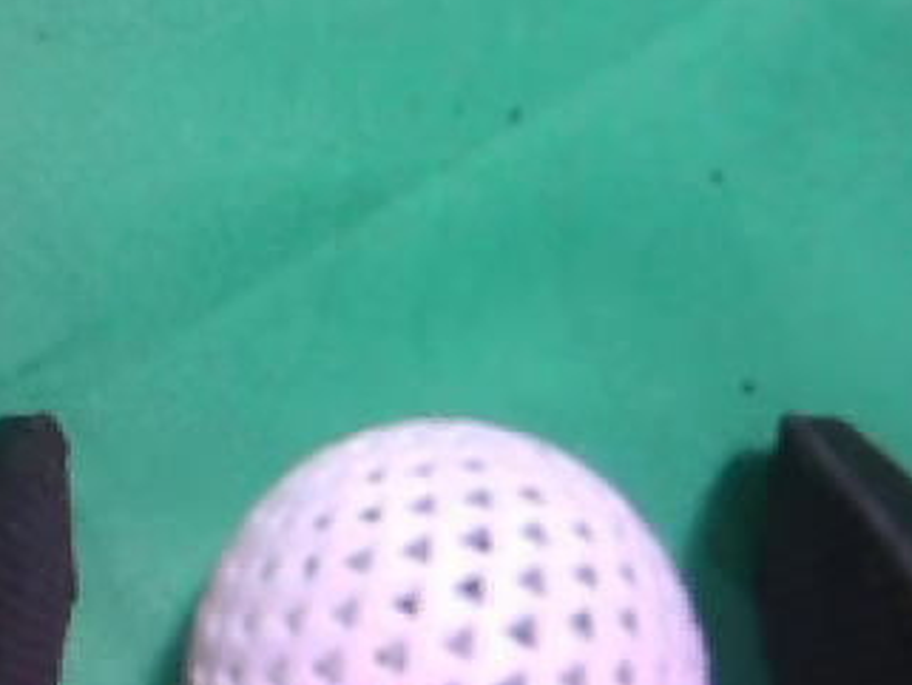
Operator: What is the current distance between the fingertips and the ball in m?
Robot: 0.03 m
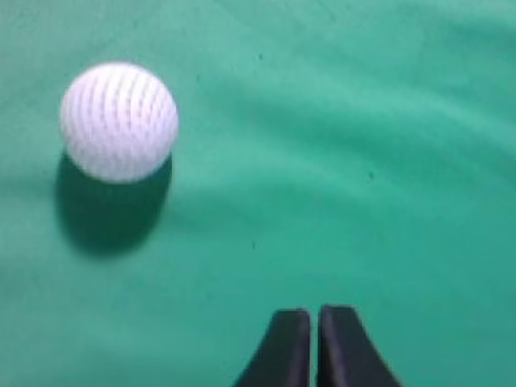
Operator: What is the current distance between the fingertips and the ball in m?
Robot: 0.13 m
